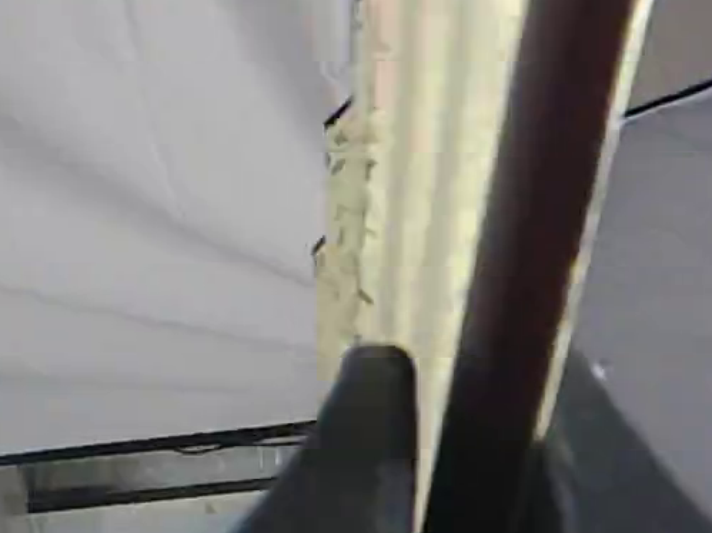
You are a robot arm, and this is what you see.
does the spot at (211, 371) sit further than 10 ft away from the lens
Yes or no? No.
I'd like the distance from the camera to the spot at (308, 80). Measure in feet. 5.6 ft.
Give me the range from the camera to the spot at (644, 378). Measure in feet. 7.0 ft.
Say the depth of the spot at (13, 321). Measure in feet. 6.9 ft.
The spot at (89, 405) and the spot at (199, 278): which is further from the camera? The spot at (89, 405).
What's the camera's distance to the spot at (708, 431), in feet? 6.9 ft.
